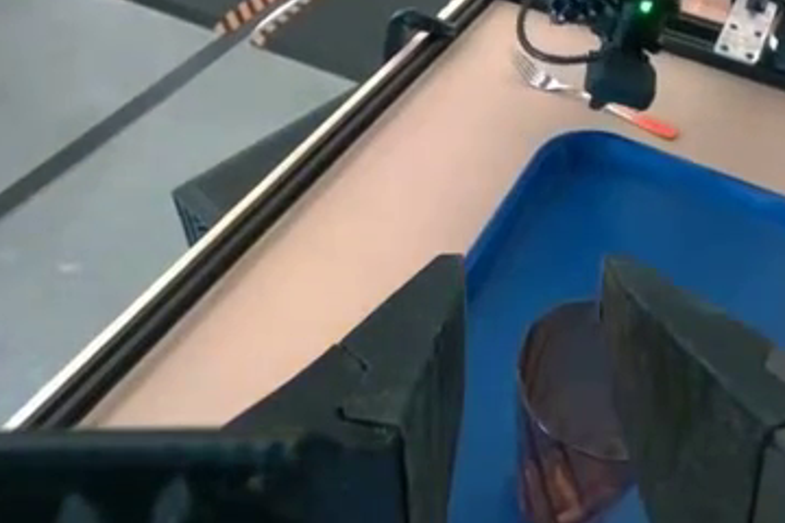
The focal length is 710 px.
Is the amber cup near x=574, y=456 inside 400 mm of the manipulator's finger tips? Answer yes or no. Answer: Yes.
